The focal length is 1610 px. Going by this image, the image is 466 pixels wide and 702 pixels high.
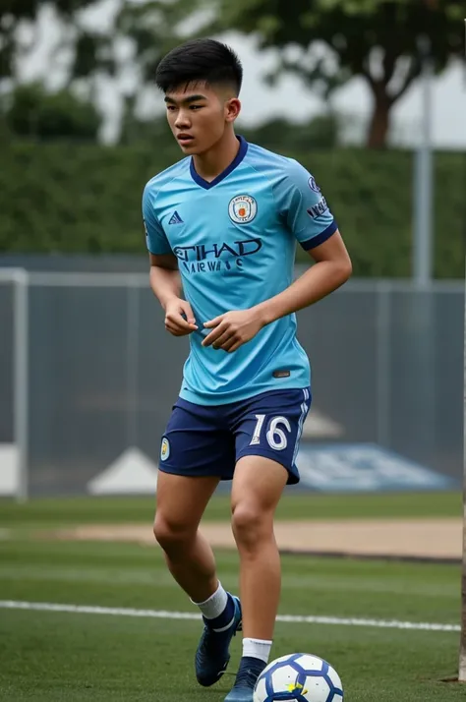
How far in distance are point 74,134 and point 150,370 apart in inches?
636

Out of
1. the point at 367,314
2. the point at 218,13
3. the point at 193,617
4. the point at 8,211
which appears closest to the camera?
the point at 193,617

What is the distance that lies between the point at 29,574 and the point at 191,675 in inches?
184

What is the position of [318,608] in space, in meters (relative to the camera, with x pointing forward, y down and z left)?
(9.24, 1.47, -0.49)

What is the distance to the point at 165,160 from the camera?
110 ft

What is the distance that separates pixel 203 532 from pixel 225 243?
31.5 ft

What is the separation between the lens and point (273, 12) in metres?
36.4

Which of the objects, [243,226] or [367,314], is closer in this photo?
[243,226]

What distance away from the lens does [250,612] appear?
5.36 metres

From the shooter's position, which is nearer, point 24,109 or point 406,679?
point 406,679

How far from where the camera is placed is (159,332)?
21.0m

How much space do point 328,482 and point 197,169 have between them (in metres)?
15.8

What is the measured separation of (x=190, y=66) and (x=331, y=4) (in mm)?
30392

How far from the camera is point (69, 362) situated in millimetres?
20281

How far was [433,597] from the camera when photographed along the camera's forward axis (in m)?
9.81

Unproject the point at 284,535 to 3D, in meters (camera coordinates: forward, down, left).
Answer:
(14.67, 1.68, -0.47)

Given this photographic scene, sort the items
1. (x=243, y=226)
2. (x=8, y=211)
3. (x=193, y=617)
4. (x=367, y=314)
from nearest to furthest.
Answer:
(x=243, y=226) → (x=193, y=617) → (x=367, y=314) → (x=8, y=211)

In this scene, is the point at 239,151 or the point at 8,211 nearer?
the point at 239,151

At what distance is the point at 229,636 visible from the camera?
607 cm

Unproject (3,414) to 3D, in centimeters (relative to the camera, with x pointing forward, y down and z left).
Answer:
(1952, 77, 278)

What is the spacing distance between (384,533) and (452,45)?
22816 mm

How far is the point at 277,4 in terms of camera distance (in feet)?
119

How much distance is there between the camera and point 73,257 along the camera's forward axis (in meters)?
32.7
